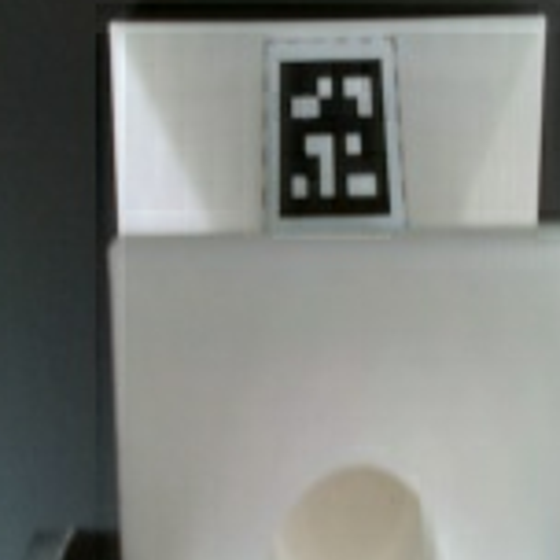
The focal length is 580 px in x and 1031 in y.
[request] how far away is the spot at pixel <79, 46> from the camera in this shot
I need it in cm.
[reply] Close to 12.7 cm.
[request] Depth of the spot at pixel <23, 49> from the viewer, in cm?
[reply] 12.8 cm, roughly.
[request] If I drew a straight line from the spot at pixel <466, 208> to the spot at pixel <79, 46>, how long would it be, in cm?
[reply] It comes to 8.5 cm.
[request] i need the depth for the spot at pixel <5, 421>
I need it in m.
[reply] Close to 0.138 m.
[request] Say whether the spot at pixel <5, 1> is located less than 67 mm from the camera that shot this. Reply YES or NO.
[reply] NO
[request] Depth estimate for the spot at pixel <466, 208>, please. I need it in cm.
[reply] Roughly 12.1 cm.
